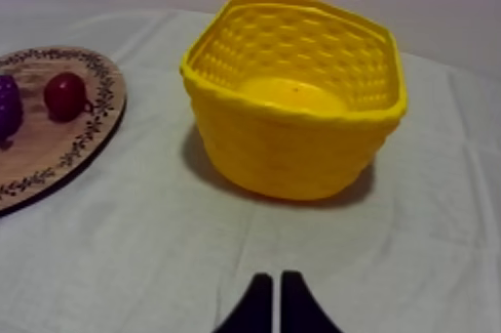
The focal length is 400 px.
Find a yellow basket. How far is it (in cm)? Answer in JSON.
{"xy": [292, 73], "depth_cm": 46.3}
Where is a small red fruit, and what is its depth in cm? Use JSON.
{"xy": [64, 90], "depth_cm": 35.2}
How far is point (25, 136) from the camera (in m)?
0.35
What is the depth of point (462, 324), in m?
0.29
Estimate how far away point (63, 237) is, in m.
0.28
